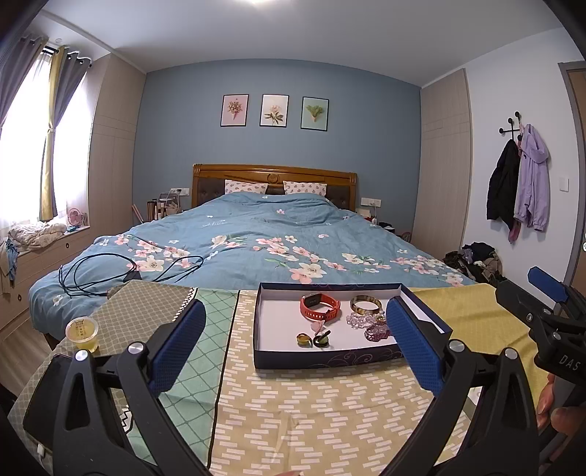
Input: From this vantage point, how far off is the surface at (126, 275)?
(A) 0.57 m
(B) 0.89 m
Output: (A) 0.57 m
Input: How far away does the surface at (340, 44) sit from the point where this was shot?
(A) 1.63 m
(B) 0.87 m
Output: (A) 1.63 m
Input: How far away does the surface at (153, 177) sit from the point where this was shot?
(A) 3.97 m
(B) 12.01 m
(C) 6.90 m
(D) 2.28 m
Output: (D) 2.28 m
